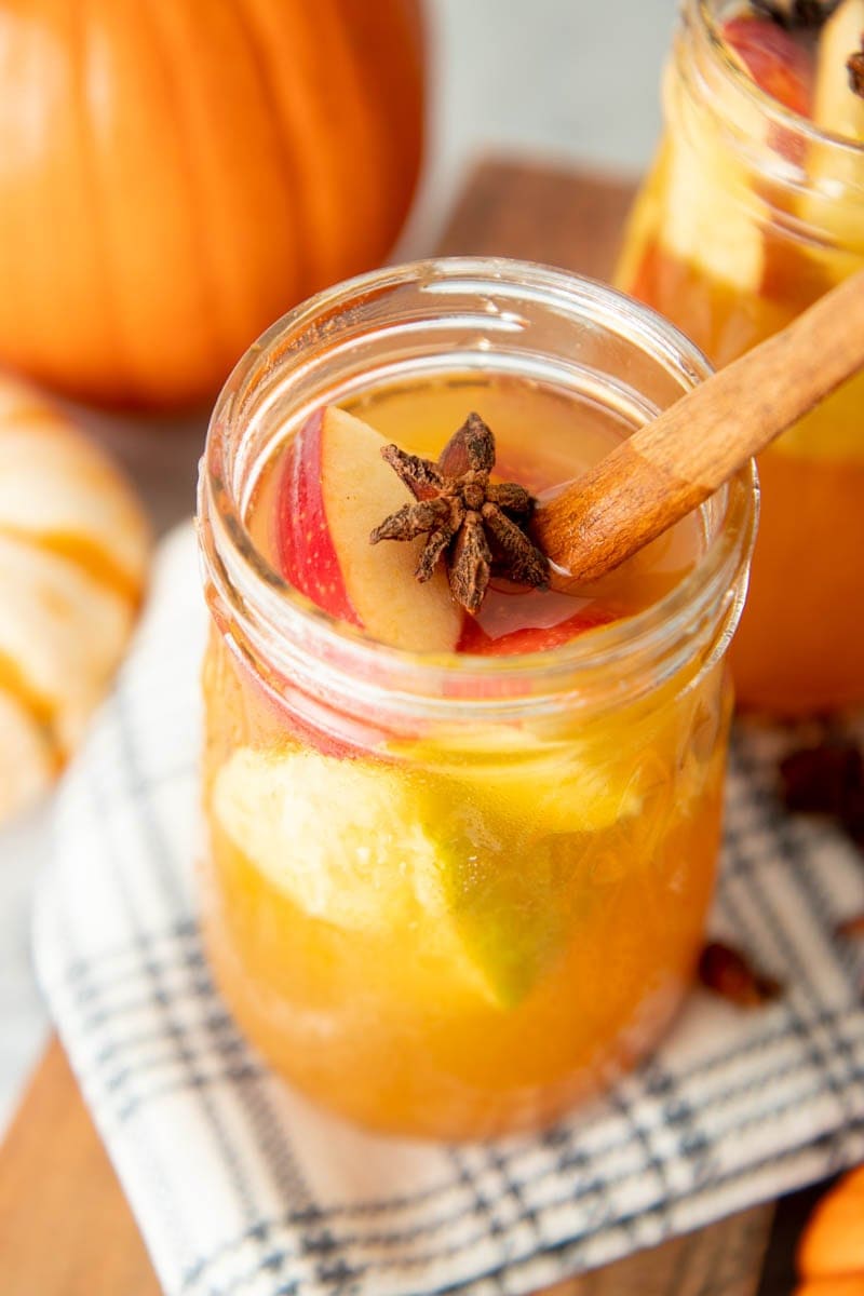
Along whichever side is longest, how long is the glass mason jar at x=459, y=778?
13.9 centimeters
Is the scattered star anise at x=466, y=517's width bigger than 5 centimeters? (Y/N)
N
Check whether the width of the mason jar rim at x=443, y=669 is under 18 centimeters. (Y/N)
Y
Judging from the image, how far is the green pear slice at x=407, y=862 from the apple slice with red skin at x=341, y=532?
5.2 centimeters
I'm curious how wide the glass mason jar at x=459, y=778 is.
8.3 centimeters
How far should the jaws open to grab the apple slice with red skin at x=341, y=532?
2.3 centimeters
